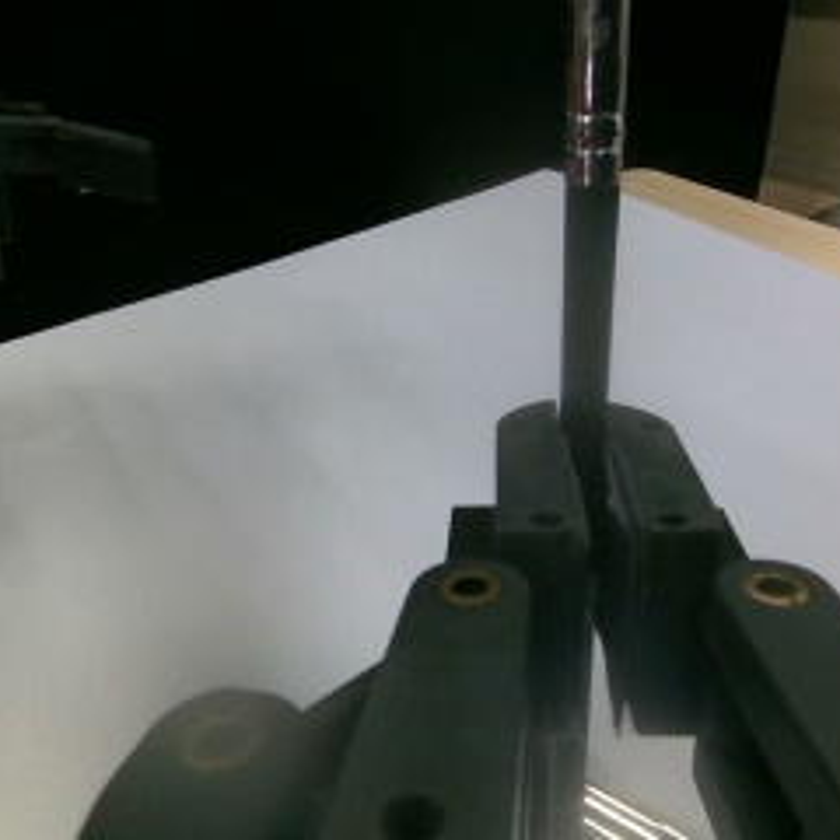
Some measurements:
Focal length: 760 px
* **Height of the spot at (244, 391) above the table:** 0.0 cm
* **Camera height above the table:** 21.0 cm
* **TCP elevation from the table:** 13.8 cm
